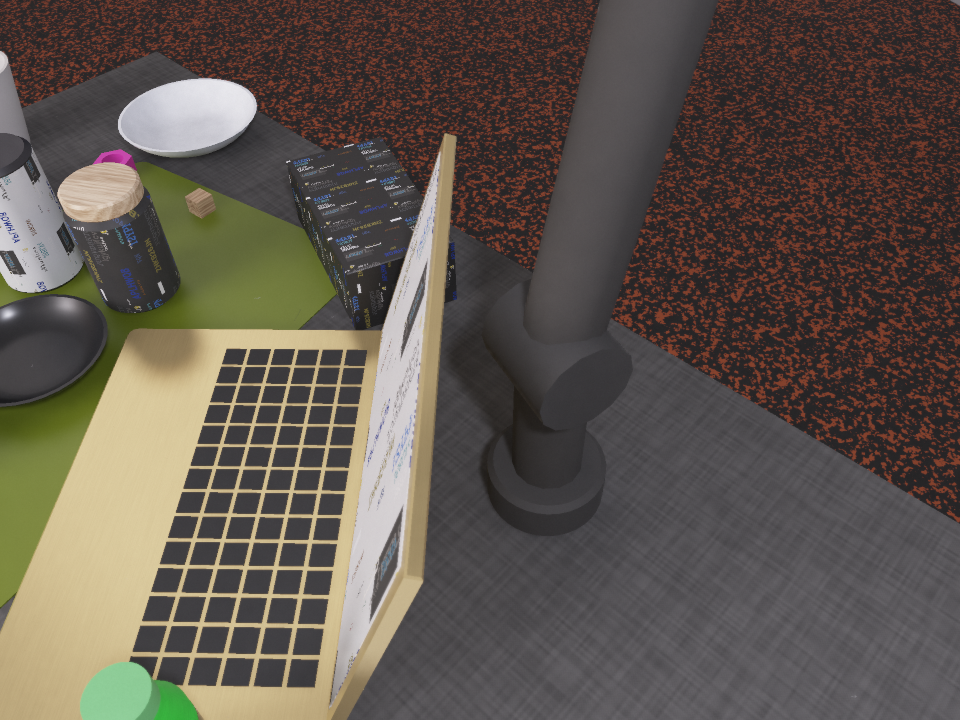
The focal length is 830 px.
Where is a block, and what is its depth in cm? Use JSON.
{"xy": [200, 203], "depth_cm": 77.6}
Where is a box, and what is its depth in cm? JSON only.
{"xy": [360, 223], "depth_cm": 67.7}
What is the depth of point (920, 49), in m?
2.71
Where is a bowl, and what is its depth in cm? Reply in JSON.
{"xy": [187, 117], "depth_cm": 89.7}
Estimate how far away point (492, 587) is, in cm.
53.0
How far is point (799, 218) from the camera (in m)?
2.13
